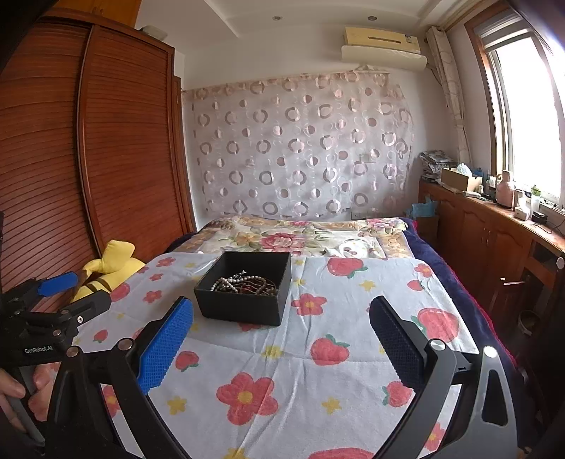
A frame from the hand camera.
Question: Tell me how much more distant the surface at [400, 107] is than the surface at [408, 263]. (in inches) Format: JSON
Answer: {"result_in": 48.0}

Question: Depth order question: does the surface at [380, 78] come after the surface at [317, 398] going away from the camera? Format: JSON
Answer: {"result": true}

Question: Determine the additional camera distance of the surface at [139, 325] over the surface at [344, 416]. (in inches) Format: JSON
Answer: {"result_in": 5.3}

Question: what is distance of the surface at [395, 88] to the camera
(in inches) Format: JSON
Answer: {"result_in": 61.3}

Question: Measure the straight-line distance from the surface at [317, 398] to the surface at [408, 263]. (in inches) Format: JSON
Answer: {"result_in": 13.5}

